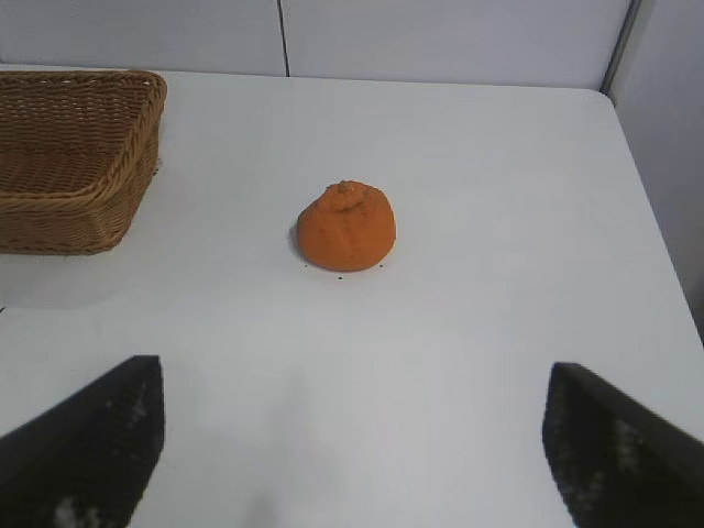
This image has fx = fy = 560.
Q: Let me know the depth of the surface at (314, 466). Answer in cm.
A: About 36.2 centimeters
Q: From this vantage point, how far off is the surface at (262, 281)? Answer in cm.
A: About 47.5 centimeters
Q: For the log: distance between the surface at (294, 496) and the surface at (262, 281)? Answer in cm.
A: About 18.3 centimeters
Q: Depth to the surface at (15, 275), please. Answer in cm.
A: About 47.7 centimeters
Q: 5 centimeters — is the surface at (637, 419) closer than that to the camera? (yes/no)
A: No
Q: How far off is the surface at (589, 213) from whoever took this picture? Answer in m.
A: About 0.541 meters
